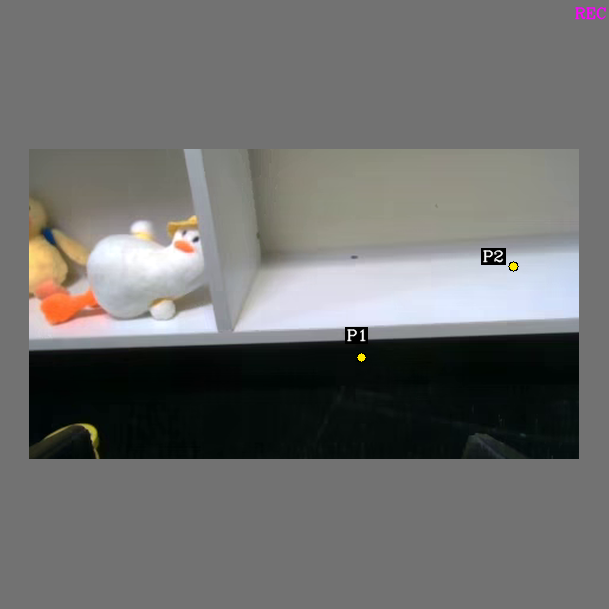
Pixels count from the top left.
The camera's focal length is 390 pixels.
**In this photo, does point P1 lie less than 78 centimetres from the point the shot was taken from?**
Yes

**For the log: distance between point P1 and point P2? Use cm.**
About 17.3 centimetres

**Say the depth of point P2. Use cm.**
About 39.2 centimetres

